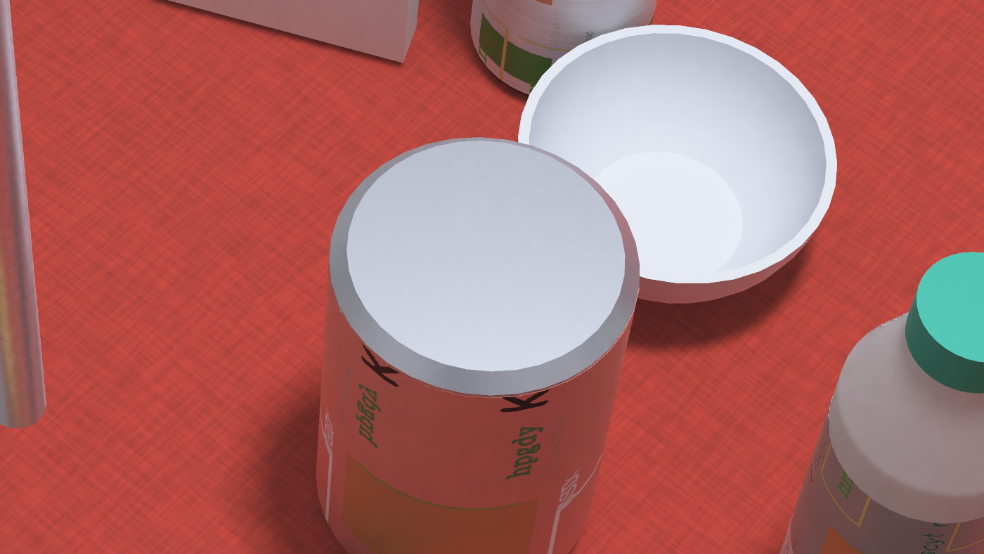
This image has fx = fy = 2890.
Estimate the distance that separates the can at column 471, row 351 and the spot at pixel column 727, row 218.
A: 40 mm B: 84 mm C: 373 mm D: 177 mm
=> D: 177 mm
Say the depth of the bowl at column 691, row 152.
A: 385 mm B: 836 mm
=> B: 836 mm
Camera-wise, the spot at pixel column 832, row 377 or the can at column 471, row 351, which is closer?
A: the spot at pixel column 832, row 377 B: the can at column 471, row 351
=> B: the can at column 471, row 351
